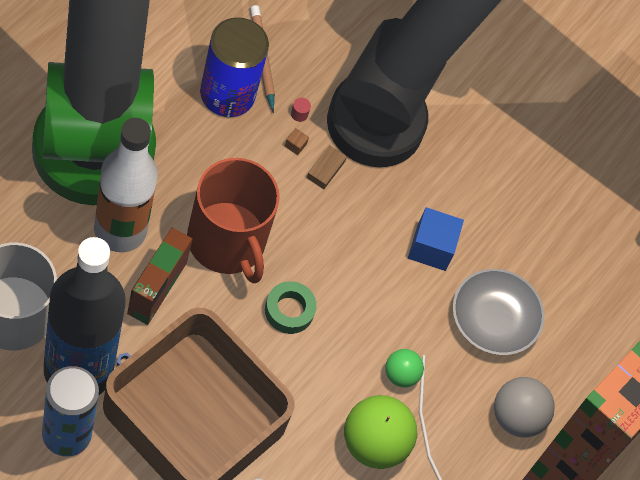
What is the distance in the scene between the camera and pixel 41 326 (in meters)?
2.111

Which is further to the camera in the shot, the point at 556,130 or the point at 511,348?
the point at 556,130

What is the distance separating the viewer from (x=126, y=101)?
2114 mm

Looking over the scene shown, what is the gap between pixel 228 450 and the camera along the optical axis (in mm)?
2124

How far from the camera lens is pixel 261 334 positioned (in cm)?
219.3

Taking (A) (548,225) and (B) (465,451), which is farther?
(A) (548,225)

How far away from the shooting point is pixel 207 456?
211.8 centimetres

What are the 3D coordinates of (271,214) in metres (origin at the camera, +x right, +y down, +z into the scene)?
(-0.053, -0.028, 2.136)

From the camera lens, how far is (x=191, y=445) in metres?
2.120

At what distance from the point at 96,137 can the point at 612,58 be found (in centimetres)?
68.1

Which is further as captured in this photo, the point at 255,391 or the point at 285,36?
the point at 285,36

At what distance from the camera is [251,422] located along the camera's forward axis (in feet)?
7.029

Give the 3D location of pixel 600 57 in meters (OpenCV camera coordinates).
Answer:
(0.346, -0.225, 2.425)

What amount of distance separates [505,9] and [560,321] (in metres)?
0.419

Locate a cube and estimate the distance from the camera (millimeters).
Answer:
(296, 141), 2283 millimeters

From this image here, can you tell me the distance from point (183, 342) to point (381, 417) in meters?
0.241

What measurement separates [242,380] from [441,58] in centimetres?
41.3

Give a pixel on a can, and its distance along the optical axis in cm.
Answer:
(234, 67), 219.9 cm

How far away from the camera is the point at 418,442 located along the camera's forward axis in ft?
7.109
